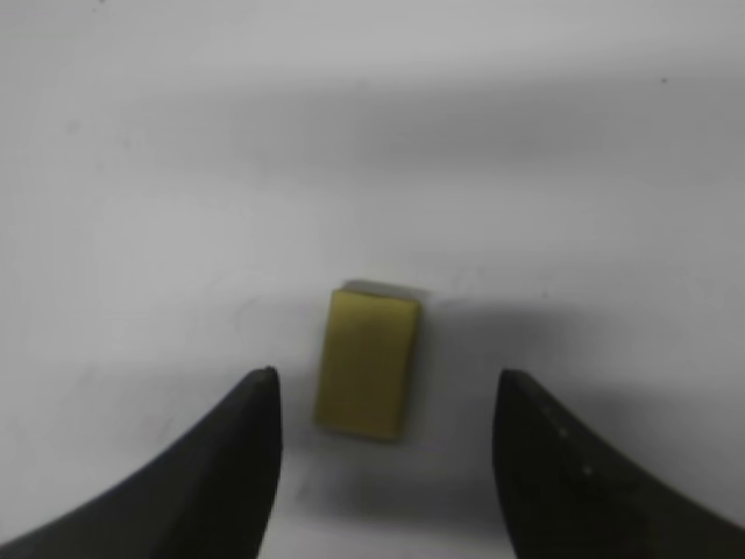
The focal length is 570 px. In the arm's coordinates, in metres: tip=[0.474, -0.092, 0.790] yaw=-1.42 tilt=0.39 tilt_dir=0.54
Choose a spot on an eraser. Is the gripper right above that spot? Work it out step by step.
Eraser: at (367, 363)
Going straight down, the gripper lands at: (390, 395)
Error right in the image ≈ -0.005 m
Error up in the image ≈ 0.007 m
Image right, in the arm's axes = (cos(yaw), sin(yaw)) = (cos(-1.42), sin(-1.42)) = (0.150, -0.989)
Image up, in the arm's axes = (-sin(yaw), cos(yaw)) = (0.989, 0.150)
Move = error right × image right + error up × image up = -0.005 × (0.150, -0.989) + 0.007 × (0.989, 0.150) = (0.006, 0.006) m
Target = tip + move = (0.474, -0.092) + (0.006, 0.006) = (0.480, -0.086) m
Length of the move = √(0.006² + 0.006²) = 0.008 m
Lined up (within 0.02 m)? 0.008 < 0.02, so yes
